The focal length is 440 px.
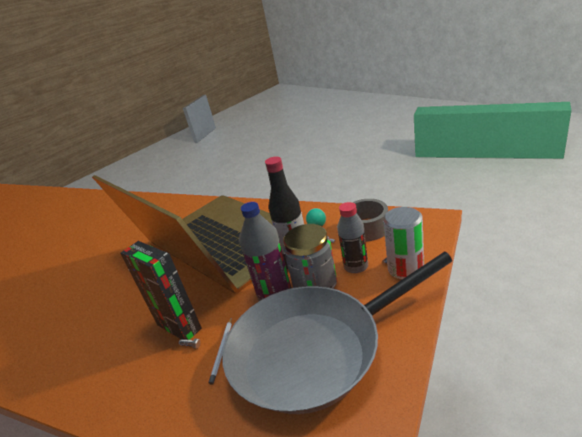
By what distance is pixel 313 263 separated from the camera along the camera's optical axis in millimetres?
763

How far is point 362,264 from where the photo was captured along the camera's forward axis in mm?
838

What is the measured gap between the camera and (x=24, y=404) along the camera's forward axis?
2.413ft

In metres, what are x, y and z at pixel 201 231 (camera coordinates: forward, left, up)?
(1.061, 0.214, -0.031)

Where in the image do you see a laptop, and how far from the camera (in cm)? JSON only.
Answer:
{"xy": [180, 242], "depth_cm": 84.0}

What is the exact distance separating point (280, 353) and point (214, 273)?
8.63 inches

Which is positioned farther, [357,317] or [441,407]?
[441,407]

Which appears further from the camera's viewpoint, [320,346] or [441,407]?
[441,407]

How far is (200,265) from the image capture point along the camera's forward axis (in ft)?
2.902

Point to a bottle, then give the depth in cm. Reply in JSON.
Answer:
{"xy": [262, 253], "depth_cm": 75.1}

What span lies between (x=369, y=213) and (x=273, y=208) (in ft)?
0.855

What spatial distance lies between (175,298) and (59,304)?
0.371 m

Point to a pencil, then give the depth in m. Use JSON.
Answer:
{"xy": [219, 354], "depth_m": 0.731}

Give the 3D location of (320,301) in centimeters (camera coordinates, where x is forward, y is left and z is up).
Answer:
(76.6, -5.2, -14.4)

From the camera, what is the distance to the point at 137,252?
0.731 metres

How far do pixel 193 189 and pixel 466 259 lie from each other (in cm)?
174.9

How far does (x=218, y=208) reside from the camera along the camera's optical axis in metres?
1.140

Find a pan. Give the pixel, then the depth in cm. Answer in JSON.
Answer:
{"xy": [309, 344], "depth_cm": 71.7}

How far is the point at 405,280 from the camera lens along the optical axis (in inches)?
28.27

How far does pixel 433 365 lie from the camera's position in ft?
4.684

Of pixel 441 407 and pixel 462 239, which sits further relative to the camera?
pixel 462 239
